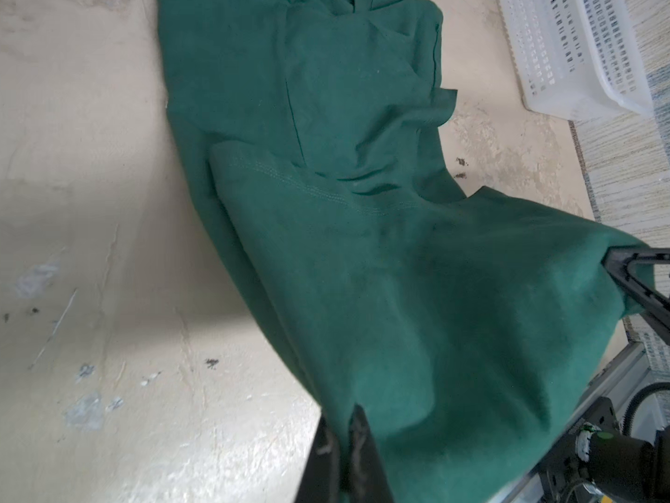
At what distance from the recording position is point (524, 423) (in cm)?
13.9

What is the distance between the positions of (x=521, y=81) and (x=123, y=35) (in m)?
0.534

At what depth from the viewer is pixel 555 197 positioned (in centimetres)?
49.0

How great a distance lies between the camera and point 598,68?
37.9 centimetres

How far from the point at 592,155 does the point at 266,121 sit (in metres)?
0.654

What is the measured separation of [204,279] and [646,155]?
723mm

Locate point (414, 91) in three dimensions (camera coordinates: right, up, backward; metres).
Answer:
(0.086, 0.163, -0.332)

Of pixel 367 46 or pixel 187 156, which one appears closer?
pixel 187 156

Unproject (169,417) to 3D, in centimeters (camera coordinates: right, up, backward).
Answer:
(-9.6, -9.0, -18.7)

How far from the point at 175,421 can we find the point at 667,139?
76.7cm

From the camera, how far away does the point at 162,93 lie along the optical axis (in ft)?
0.697

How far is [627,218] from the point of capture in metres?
0.552

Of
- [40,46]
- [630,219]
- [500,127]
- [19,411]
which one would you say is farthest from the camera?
[630,219]

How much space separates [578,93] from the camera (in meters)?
0.415

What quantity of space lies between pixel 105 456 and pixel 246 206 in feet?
0.472

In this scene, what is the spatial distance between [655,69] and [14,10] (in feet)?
2.676

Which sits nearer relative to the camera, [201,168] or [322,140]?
[201,168]

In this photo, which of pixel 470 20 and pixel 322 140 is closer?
pixel 322 140

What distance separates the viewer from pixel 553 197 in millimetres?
487

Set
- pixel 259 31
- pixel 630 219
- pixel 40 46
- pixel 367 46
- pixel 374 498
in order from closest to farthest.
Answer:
1. pixel 374 498
2. pixel 40 46
3. pixel 259 31
4. pixel 367 46
5. pixel 630 219

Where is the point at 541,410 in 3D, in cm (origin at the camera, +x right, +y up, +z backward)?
(9.3, -6.7, -14.0)

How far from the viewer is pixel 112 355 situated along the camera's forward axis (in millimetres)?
179

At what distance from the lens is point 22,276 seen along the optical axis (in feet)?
0.541
